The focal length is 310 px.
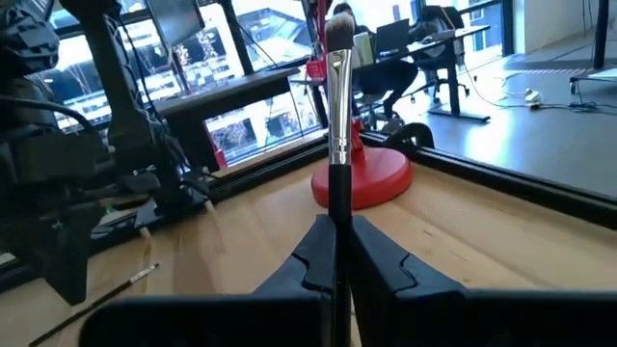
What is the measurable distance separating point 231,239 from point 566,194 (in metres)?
0.384

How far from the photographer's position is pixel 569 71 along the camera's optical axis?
3431 mm

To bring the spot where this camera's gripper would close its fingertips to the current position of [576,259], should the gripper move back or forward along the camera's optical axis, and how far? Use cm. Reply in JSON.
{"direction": "forward", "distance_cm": 13.8}

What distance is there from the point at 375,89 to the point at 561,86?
6.403ft

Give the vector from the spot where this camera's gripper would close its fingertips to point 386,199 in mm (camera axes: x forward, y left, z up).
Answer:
(292, -81, -13)

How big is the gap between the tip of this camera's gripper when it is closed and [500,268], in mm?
218

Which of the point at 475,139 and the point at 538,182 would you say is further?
the point at 475,139

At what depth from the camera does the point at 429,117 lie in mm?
3427

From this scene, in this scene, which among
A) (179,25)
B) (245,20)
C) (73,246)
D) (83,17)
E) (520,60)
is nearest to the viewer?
(73,246)

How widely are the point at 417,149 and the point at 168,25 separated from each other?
942 millimetres

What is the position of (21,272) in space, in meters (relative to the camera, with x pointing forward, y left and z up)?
(0.462, 0.438, -0.146)

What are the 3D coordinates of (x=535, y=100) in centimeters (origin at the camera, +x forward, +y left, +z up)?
(295.6, -210.8, 70.3)

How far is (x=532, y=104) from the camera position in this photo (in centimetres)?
292.5

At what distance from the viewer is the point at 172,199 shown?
52.4cm

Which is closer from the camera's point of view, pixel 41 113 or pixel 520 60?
pixel 41 113

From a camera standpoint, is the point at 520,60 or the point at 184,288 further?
the point at 520,60

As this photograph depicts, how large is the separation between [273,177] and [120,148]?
249mm

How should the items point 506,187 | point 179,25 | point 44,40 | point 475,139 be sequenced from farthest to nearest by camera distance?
1. point 475,139
2. point 179,25
3. point 506,187
4. point 44,40

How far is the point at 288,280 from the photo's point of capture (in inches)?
2.43

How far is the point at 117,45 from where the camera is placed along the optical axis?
45.8 cm

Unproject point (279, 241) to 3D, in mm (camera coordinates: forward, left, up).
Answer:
(388, 44, -83)

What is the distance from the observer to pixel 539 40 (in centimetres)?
441.4

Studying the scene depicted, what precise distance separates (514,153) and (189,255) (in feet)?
7.854

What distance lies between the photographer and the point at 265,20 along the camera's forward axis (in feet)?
10.223

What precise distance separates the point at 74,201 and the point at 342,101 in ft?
0.917

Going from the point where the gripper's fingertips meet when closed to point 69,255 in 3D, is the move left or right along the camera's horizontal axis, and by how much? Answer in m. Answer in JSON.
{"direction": "left", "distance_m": 0.218}

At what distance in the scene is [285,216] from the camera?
1.453ft
